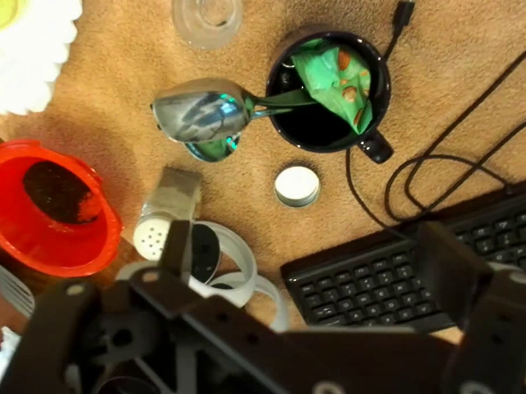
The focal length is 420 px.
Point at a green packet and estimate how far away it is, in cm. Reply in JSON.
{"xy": [331, 68], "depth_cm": 26.6}
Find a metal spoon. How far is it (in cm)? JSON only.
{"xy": [203, 109], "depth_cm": 23.3}
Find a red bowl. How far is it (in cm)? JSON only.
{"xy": [66, 250], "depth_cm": 43.5}
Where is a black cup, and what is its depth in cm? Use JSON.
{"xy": [311, 126], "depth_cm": 30.9}
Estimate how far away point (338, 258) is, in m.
0.416
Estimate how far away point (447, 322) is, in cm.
44.4
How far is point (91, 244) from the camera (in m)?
0.429
